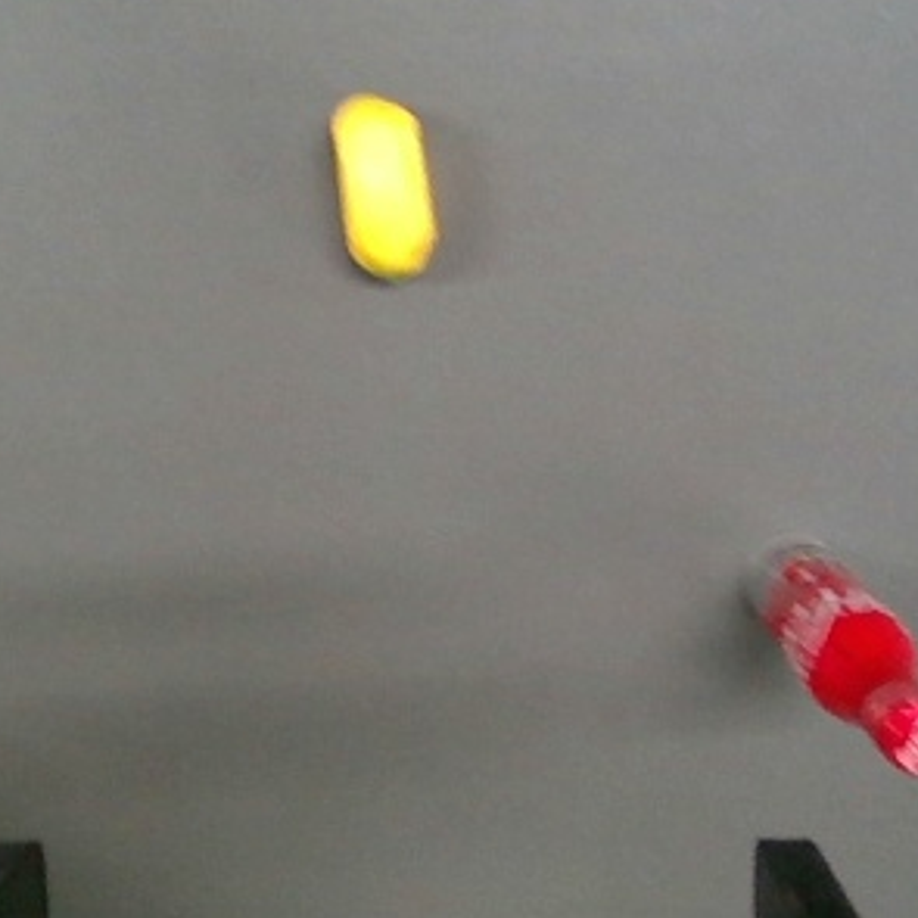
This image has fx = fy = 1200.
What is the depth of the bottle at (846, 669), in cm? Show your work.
Actual size: about 4.8 cm
Opposite edges: (817, 699), (896, 620)
Size in pixels = sqrt((896 - 817)^2 + (699 - 620)^2) = 112 px
Depth = focal length * actual size / size in pixels = 1200 * 4.8 / 112 = 51.4 cm
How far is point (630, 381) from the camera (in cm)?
60.8
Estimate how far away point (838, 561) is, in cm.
62.9
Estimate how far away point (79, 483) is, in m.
0.618
